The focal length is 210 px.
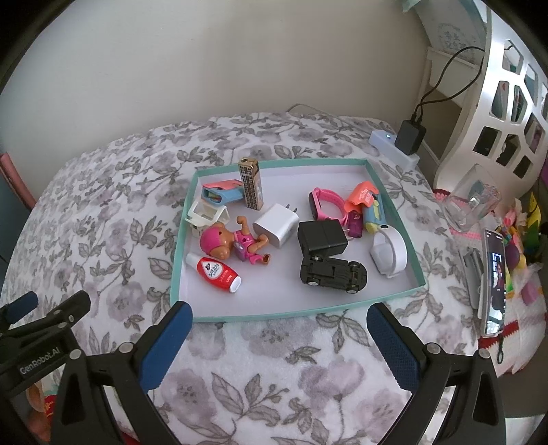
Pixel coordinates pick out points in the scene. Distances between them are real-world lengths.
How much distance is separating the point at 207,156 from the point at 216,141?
5.7 cm

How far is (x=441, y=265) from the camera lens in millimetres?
241

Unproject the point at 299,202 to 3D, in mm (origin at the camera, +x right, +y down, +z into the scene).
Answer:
(31, -56, 302)

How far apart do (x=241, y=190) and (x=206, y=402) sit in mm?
266

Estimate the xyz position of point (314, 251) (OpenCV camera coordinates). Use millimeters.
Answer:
(40, 11, 227)

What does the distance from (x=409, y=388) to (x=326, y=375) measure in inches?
5.92

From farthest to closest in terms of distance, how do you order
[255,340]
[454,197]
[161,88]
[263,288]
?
[161,88] > [454,197] > [263,288] > [255,340]

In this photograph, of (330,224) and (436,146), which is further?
(436,146)

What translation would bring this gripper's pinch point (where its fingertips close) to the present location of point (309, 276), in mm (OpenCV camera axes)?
(32, 0, 88)

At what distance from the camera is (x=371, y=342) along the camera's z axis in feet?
0.648

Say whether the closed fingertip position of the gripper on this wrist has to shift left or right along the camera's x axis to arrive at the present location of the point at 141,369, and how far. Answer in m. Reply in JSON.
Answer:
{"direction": "left", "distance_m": 0.050}

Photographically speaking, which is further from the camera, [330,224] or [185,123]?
[185,123]

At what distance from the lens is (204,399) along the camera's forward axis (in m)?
0.167

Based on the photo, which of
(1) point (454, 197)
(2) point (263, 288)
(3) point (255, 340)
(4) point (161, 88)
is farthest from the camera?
(4) point (161, 88)

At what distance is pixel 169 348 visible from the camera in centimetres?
7.5

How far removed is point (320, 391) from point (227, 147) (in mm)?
434

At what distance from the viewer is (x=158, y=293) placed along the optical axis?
0.234 meters

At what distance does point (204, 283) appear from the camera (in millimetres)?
239

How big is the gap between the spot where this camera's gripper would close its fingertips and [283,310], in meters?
0.100

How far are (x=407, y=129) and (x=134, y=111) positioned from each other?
2.435ft

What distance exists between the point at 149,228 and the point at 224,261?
0.150m

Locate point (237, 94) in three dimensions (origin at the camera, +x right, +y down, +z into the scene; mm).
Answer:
(-109, -394, 461)

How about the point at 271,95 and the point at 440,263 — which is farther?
the point at 271,95

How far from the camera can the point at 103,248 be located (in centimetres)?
27.2

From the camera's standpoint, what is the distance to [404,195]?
31.4 cm

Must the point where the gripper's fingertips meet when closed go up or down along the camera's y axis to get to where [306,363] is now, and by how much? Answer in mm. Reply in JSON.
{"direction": "down", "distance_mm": 90}

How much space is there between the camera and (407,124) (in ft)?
0.965
